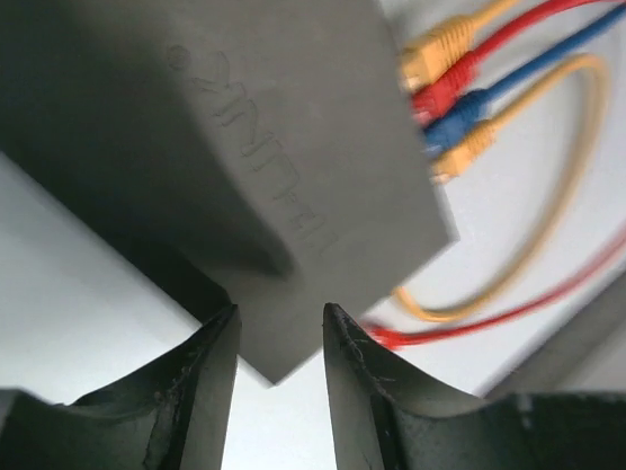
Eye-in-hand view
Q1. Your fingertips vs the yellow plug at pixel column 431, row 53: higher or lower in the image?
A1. lower

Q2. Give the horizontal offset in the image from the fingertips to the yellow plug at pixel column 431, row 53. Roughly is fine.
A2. right 2 inches

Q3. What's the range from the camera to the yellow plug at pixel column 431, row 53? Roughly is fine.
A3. 6 inches

